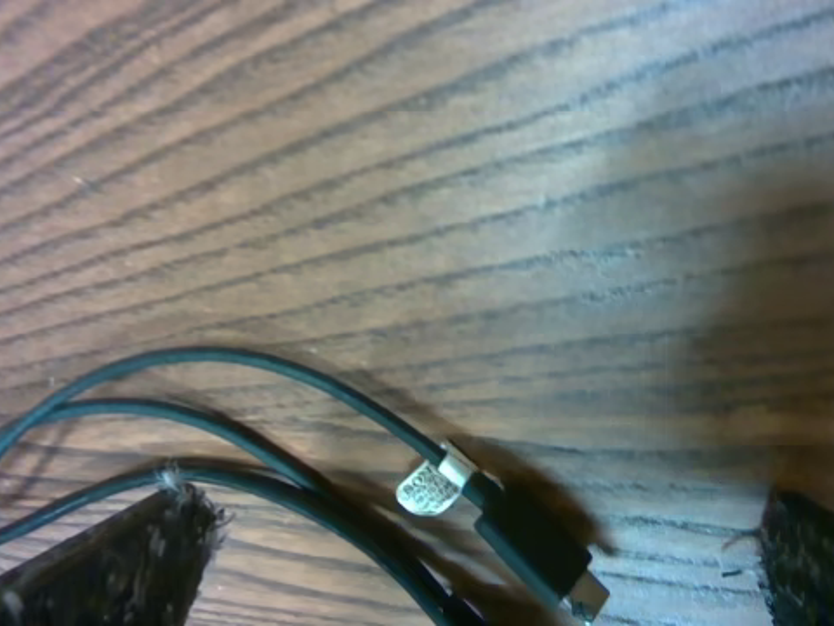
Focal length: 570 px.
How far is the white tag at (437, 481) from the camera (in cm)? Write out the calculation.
Real span ~ 1.1 cm
Endpoints: (421, 464), (456, 501)
Apparent span = sqrt((456 - 421)**2 + (501 - 464)**2) = 51 px
Depth = focal length * real span / apparent span = 570 * 1.1 / 51 = 12.3 cm
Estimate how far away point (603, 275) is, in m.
0.101
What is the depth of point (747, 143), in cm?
8.9
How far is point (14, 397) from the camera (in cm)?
16.7
